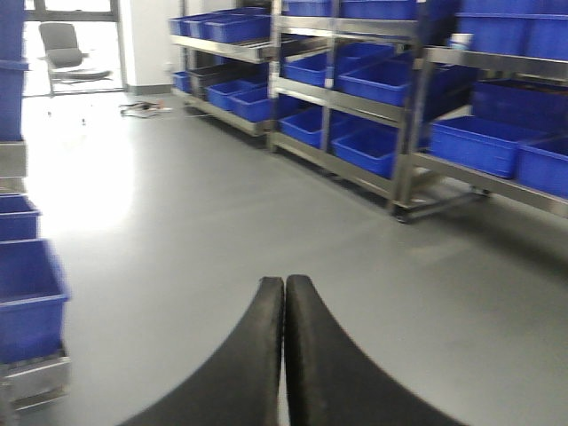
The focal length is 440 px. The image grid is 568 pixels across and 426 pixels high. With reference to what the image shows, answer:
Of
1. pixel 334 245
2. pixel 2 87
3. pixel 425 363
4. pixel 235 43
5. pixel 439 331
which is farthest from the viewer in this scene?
pixel 235 43

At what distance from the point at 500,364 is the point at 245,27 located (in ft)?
10.372

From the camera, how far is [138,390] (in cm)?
126.4

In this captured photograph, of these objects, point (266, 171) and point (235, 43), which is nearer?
point (266, 171)

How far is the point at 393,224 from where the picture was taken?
7.407 feet

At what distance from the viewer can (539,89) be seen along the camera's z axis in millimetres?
2161

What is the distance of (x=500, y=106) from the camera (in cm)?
225.1

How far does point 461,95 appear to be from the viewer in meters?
2.426

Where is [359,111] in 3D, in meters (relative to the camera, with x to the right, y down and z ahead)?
(0.451, -0.515, 2.578)

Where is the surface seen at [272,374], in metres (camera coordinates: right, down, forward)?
(-0.002, 0.029, 0.073)

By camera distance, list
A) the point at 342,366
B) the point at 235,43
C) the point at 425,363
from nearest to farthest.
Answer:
the point at 342,366 < the point at 425,363 < the point at 235,43

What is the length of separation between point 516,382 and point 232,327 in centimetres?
90.6

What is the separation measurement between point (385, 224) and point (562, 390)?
43.68 inches

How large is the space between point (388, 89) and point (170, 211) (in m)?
1.350

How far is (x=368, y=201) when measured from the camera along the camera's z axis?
252.5cm

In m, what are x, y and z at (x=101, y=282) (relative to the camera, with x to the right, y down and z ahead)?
(-0.729, 0.338, 1.768)

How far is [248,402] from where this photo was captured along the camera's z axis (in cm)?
6.3

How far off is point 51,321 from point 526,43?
1.971m

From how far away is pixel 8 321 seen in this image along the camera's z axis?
104.6 centimetres

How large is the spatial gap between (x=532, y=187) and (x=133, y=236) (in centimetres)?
180.1

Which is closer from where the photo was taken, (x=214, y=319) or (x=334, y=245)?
(x=214, y=319)

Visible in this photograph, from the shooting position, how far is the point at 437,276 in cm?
182.3

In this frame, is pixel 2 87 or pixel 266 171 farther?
pixel 266 171
